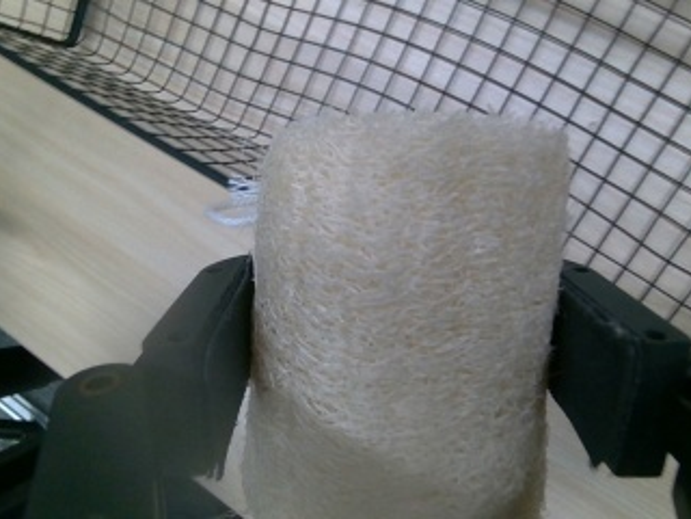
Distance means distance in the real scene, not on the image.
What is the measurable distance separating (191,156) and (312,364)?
0.378 ft

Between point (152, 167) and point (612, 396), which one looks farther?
point (152, 167)

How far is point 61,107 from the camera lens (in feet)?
0.953

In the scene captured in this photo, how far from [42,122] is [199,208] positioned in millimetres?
130

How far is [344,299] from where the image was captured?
0.074 metres

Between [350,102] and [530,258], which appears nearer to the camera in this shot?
[530,258]

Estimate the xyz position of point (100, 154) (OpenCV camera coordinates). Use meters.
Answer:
(-0.149, -0.064, 0.285)

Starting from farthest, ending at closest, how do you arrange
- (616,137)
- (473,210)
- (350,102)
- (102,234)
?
1. (102,234)
2. (350,102)
3. (616,137)
4. (473,210)

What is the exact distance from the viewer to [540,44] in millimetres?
195

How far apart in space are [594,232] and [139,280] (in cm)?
25.0

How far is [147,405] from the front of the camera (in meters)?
0.063

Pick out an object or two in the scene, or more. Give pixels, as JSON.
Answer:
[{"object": "basket mesh", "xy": [594, 120]}]

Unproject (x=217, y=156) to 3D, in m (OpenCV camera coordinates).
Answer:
(-0.051, -0.041, 0.185)

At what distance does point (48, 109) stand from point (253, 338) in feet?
0.946

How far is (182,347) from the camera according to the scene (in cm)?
7.0

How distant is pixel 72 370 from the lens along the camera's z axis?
0.319m

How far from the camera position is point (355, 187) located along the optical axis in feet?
0.232

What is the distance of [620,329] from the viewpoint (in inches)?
2.73
